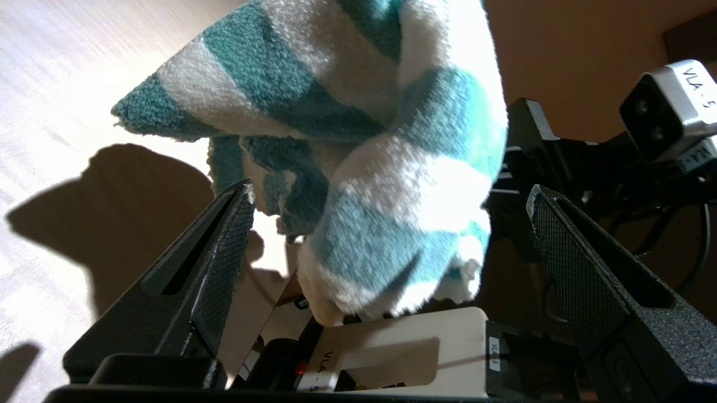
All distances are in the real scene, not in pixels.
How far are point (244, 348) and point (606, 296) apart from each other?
291mm

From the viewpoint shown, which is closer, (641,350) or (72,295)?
(641,350)

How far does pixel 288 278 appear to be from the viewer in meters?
0.38

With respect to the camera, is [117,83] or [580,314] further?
[117,83]

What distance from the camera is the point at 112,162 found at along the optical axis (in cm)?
27.2

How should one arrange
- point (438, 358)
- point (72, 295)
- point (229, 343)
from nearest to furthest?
point (72, 295) → point (229, 343) → point (438, 358)

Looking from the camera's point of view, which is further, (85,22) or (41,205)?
(85,22)

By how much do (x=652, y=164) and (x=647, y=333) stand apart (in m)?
0.19

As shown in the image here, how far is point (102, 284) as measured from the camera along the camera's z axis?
9.29 inches

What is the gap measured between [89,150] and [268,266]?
0.18m

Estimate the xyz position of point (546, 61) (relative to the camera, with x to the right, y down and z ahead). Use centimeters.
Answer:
(35.0, -27.4, 68.2)

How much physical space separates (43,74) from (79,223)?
11.2 cm

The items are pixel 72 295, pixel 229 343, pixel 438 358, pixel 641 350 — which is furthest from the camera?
pixel 438 358

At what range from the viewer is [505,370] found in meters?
0.38

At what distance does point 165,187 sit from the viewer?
11.89 inches

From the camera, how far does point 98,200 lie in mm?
253

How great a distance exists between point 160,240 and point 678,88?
0.34m

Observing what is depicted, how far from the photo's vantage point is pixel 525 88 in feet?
2.35

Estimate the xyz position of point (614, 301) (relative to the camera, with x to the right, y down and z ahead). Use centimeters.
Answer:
(5.4, 2.0, 7.7)

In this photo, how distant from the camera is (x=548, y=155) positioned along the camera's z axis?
9.27 inches

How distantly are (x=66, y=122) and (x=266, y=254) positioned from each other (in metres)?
0.19

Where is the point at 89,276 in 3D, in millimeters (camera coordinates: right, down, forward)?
(-174, 45, 231)

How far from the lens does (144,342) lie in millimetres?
67
